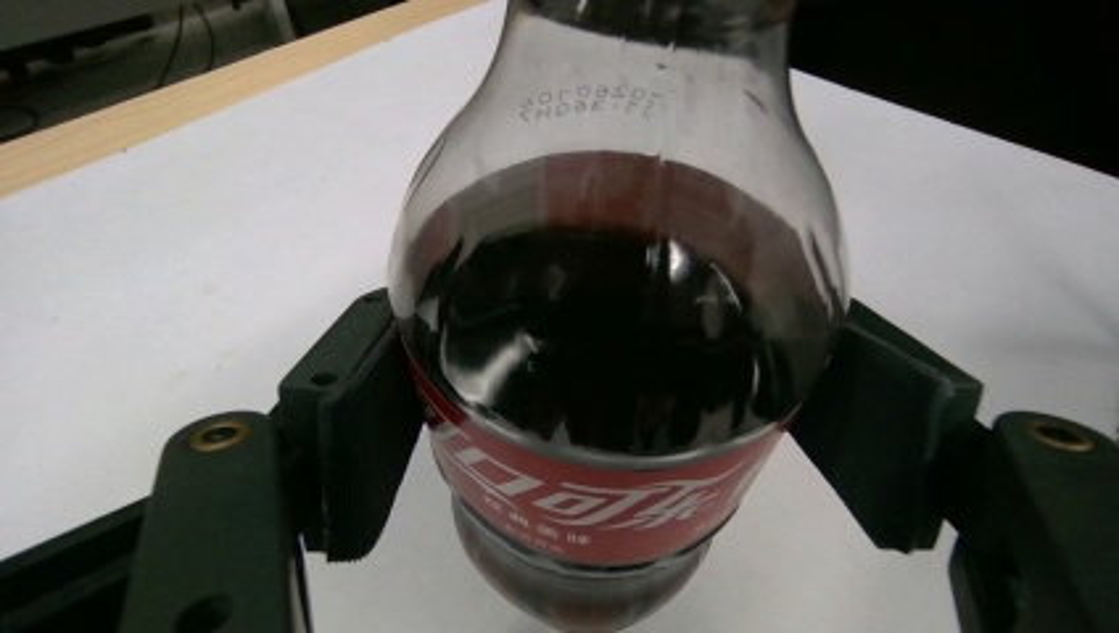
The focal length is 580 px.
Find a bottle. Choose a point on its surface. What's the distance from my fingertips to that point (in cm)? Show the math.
Where the fingertips would meet: pixel (608, 354), depth ≈ 11.4 cm
Bottle: pixel (618, 275), depth ≈ 7.0 cm
Forward = object depth − fingertip depth = 7.0 − 11.4 = -4.4 cm
Right of the fingertips ≈ -0.2 cm
Down from the fingertips ≈ -1.3 cm
Distance = √(forward² + right² + down²) = √((-4.4)² + (-0.2)² + (-1.3)²) = 4.6 cm
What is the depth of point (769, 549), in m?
0.202
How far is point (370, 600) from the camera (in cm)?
18.6
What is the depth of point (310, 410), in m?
0.075
